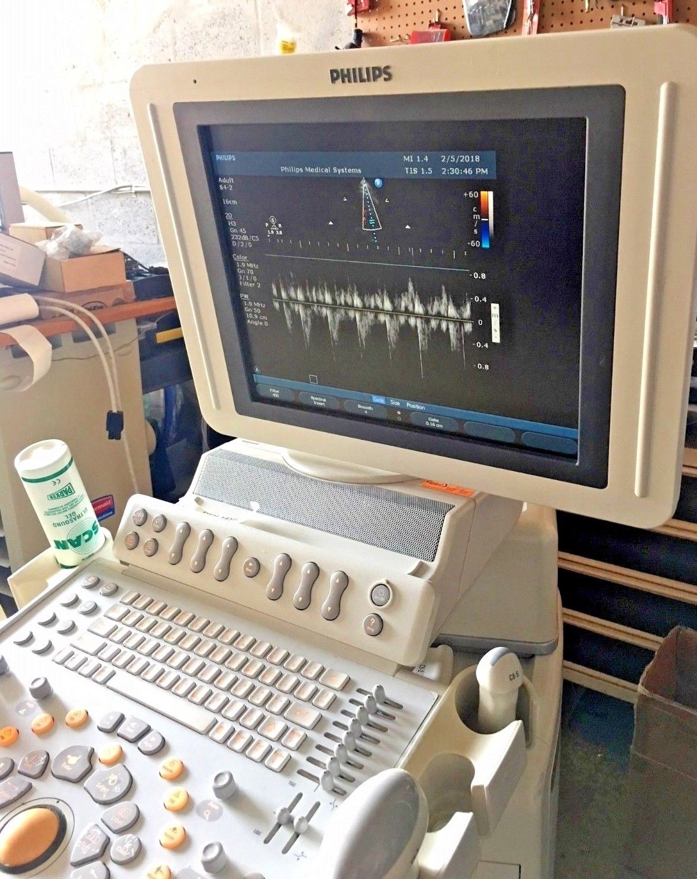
The straight-line distance between the monitor bezel at pixel (423, 113) and the monitor screen at pixel (418, 269) is 5 inches.
The ultrasound gel bottle at pixel (60, 501) lies at roughly 44 inches from the camera.
The camera is separated from the gray key at pixel (163, 702) by 37 inches.
Taking depth into account, the gray key at pixel (163, 702) and the ultrasound gel bottle at pixel (60, 501) are 11 inches apart.
The distance of the point at (663, 666) from the point at (345, 409) is about 25 inches.
